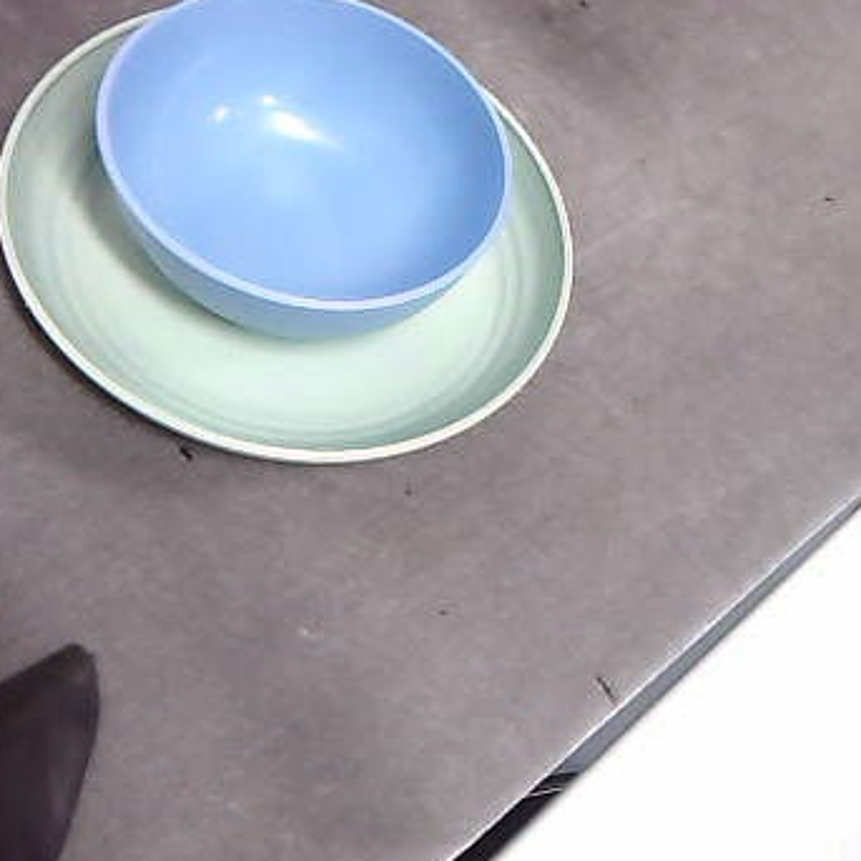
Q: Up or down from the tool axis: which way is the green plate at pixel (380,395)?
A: Down
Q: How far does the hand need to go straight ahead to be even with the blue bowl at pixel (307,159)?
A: About 33.7 cm
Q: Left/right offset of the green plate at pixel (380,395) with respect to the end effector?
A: 5.1 cm to the left
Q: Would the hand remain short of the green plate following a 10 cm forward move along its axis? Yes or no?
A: Yes
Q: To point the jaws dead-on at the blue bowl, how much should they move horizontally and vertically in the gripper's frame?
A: 8.4 cm to the left, then 0.4 cm up
